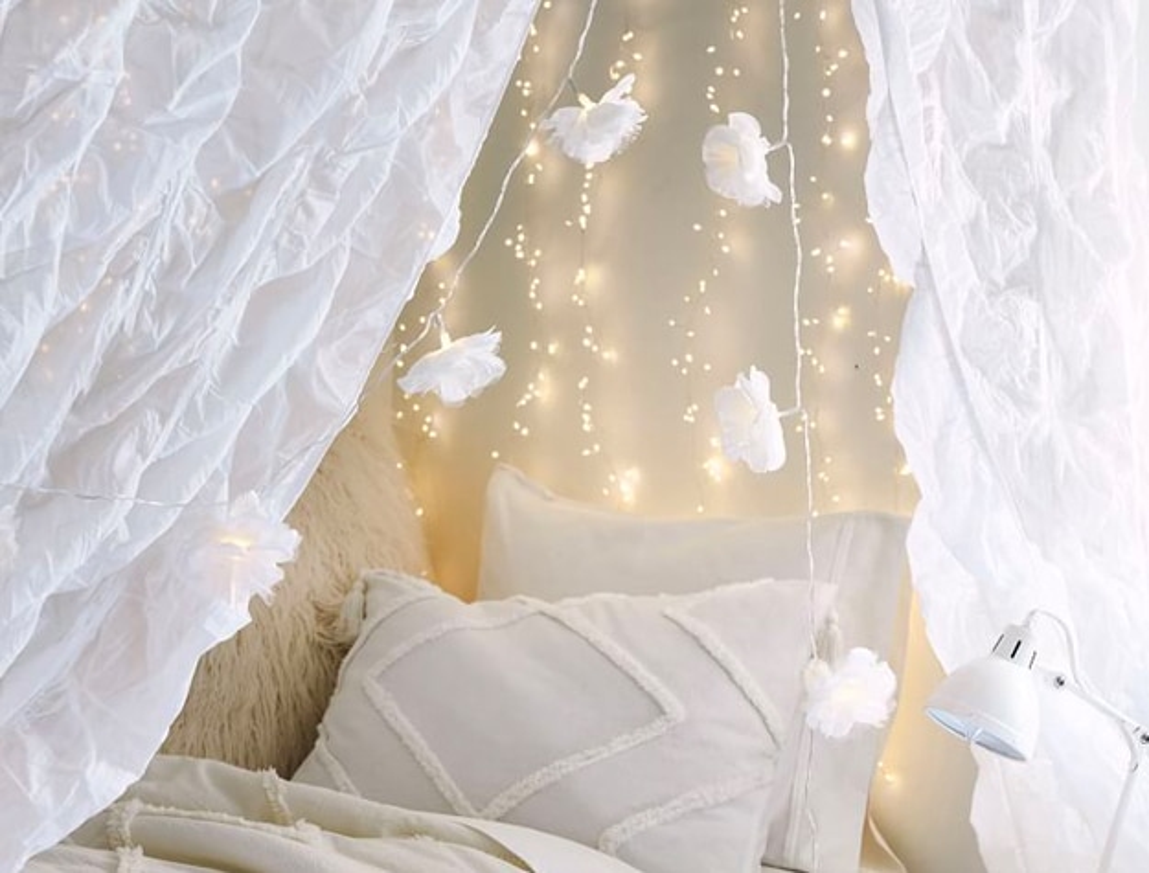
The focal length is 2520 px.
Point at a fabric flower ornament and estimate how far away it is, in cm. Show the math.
Location: (245, 550)
Opposite edges: (199, 572), (291, 528)
Span in the image = sqrt((291 - 199)**2 + (572 - 528)**2) = 102 px
True span ~ 7.9 cm
Distance from the camera = focal length * true span / span in the image = 2520 * 7.9 / 102 = 195.2 cm
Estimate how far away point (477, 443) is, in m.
3.307
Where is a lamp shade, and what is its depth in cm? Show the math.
Location: (993, 699)
Opposite edges: (977, 743), (1023, 627)
Span in the image = sqrt((1023 - 977)**2 + (743 - 627)**2) = 125 px
True span ~ 11.1 cm
Distance from the camera = focal length * true span / span in the image = 2520 * 11.1 / 125 = 223.8 cm
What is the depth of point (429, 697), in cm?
276.9
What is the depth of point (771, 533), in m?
2.938
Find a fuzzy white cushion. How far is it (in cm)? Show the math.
Location: (304, 607)
Opposite edges: (227, 761), (388, 405)
Span in the image = sqrt((388 - 227)**2 + (761 - 405)**2) = 391 px
True span ~ 46.1 cm
Distance from the camera = focal length * true span / span in the image = 2520 * 46.1 / 391 = 297.1 cm
